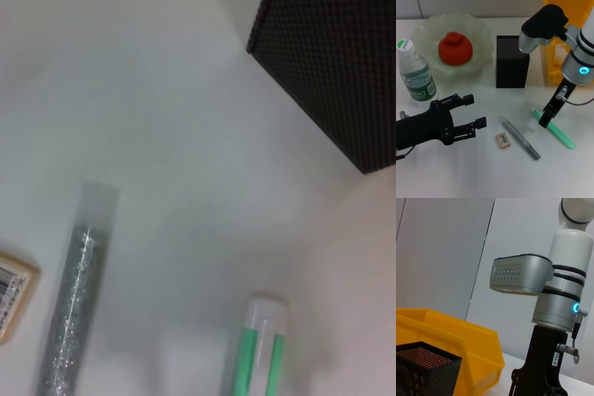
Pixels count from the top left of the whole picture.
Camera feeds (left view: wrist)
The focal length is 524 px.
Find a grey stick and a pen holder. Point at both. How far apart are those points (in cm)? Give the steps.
Grey stick: at (76, 309), depth ≈ 20.9 cm
Pen holder: at (340, 57), depth ≈ 16.3 cm
Difference across the image ≈ 12.3 cm
Depth difference = 20.9 - 16.3 = 4.6 cm
Distance = √(difference across the image² + depth difference²) = √(12.3² + 4.6²) = 13.1 cm
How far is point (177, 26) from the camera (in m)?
0.228
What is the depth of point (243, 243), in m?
0.215
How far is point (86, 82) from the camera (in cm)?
22.9
